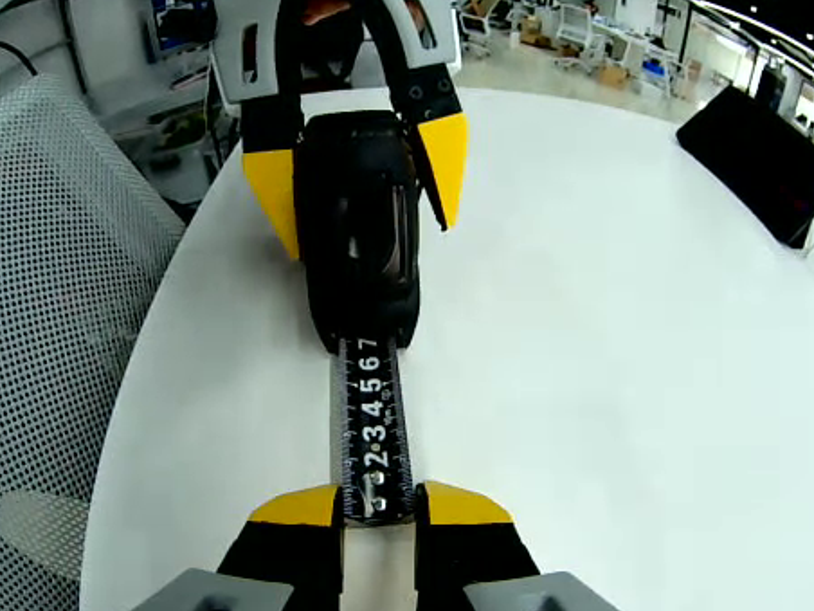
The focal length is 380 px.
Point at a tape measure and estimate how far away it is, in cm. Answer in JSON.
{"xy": [373, 438], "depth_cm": 12.9}
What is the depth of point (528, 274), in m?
0.201
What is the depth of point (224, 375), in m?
0.162
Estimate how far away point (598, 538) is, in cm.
10.7
